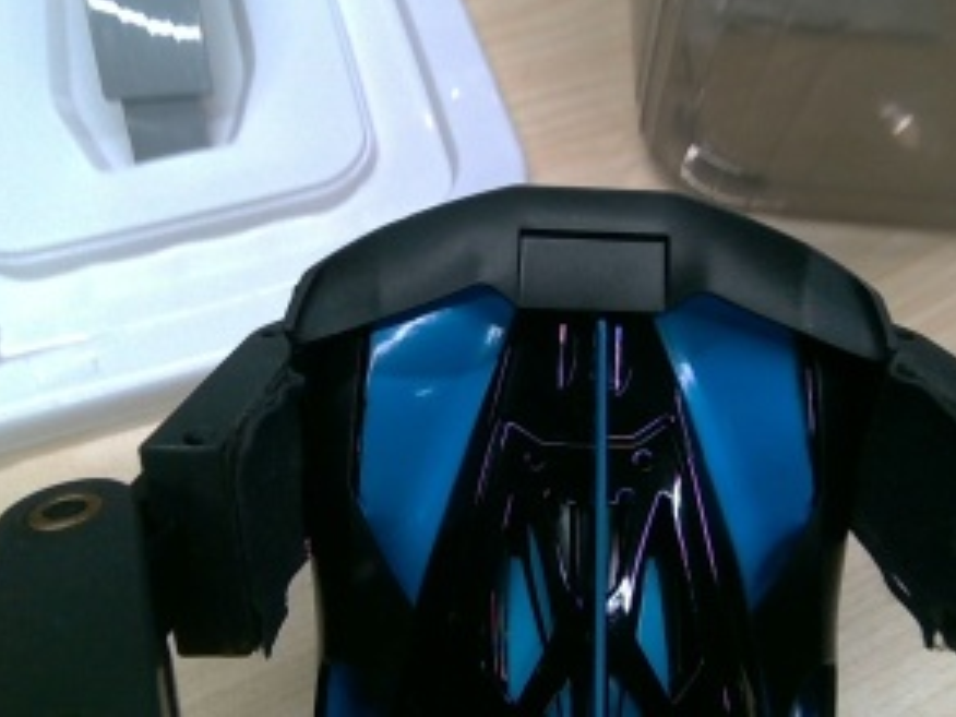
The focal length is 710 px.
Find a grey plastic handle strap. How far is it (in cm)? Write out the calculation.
Location: (142, 11)
Opposite edges: (95, 48), (202, 30)
Apparent size = sqrt((202 - 95)^2 + (48 - 30)^2) = 109 px
Real size ≈ 2.4 cm
Depth = focal length * real size / apparent size = 710 * 2.4 / 109 = 15.6 cm
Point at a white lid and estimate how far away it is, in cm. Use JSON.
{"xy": [50, 276], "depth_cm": 16.0}
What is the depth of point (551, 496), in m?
0.08
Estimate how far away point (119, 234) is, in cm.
16.2
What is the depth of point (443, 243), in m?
0.08
